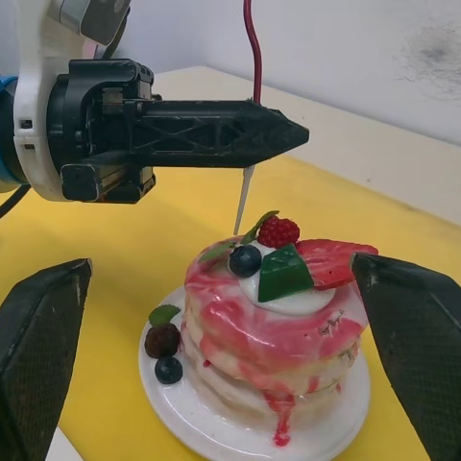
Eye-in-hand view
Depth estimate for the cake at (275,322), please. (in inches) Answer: It's about 6.0 inches away.
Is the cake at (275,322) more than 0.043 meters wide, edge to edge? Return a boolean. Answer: True
